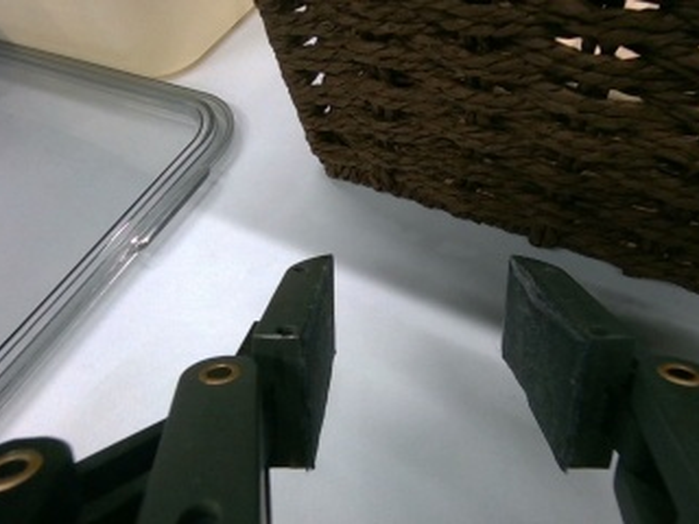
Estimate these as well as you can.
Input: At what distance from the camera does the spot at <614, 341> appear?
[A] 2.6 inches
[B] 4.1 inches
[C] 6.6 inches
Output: [A]
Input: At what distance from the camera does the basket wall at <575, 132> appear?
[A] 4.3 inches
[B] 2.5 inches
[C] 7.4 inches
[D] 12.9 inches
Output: [A]
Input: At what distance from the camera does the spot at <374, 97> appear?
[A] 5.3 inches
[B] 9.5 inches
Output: [A]
